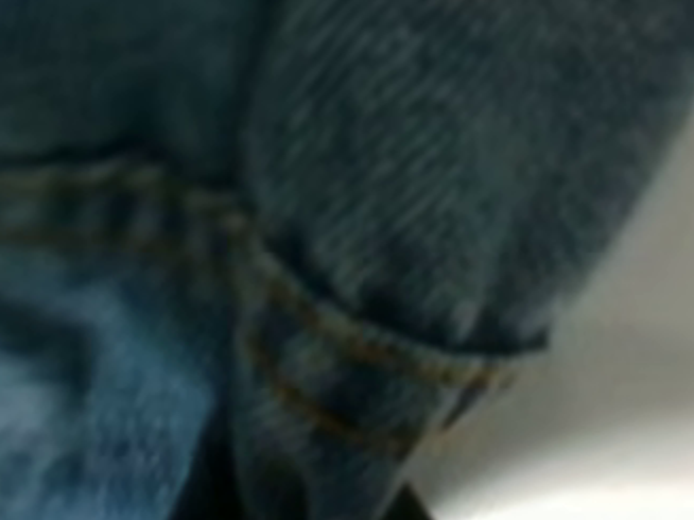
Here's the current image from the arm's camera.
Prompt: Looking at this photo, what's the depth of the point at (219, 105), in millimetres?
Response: about 99 millimetres

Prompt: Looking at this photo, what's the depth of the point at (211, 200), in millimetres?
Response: about 103 millimetres

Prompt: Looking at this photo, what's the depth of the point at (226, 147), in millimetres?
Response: about 101 millimetres

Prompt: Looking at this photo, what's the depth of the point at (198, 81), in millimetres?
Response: about 99 millimetres

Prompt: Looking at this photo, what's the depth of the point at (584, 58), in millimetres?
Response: about 95 millimetres

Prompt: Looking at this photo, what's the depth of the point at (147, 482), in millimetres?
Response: about 116 millimetres

